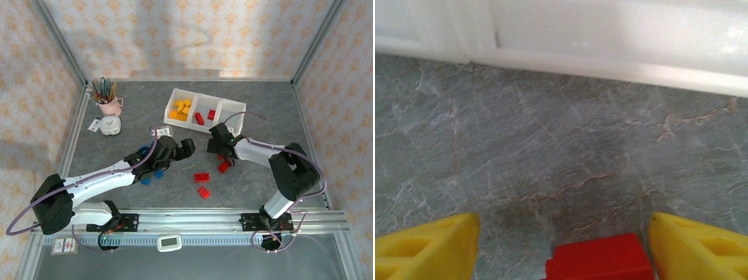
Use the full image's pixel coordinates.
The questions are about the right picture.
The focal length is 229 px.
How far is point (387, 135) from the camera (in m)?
0.125
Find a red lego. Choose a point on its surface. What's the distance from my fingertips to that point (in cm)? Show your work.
Where the fingertips would meet: at (564, 223), depth ≈ 9.3 cm
Red lego: at (599, 264), depth ≈ 8.9 cm
Ahead = object depth - fingertip depth = 8.9 - 9.3 = -0.4 cm
Right of the fingertips ≈ 1.3 cm
Down from the fingertips ≈ 1.5 cm
Total distance = sqrt(ahead^2 + right^2 + down^2) = sqrt((-0.4)^2 + 1.3^2 + 1.5^2) = 2.0 cm
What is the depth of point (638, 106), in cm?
10.9
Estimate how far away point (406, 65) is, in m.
0.125
